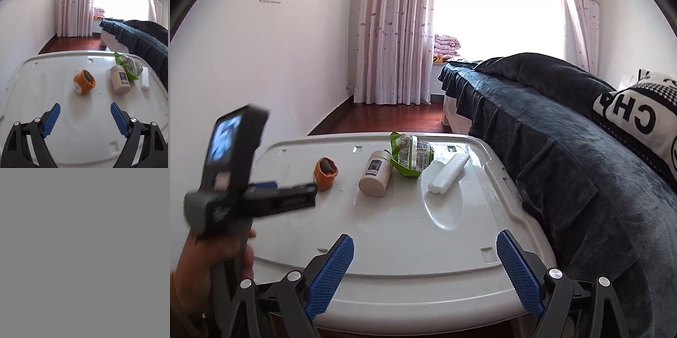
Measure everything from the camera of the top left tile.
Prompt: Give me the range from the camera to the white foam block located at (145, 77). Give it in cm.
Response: around 22.7 centimeters

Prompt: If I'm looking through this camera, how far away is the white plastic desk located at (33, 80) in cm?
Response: around 21.9 centimeters

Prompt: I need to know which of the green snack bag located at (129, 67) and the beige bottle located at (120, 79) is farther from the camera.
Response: the green snack bag

